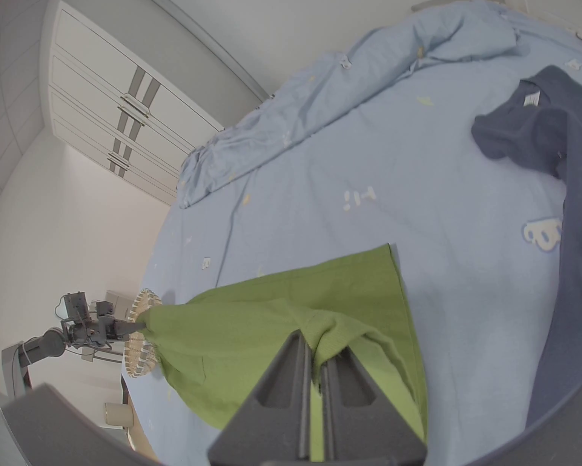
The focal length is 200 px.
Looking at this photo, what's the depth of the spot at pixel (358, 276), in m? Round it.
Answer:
Roughly 0.20 m
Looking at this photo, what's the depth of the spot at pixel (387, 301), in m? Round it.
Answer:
Roughly 0.17 m
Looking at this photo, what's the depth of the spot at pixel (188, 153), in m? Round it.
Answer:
Roughly 1.33 m
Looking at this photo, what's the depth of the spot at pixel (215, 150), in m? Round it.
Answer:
Roughly 0.76 m
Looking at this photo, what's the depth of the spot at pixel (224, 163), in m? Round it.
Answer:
Roughly 0.65 m
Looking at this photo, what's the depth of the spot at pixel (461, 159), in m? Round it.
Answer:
Roughly 0.18 m
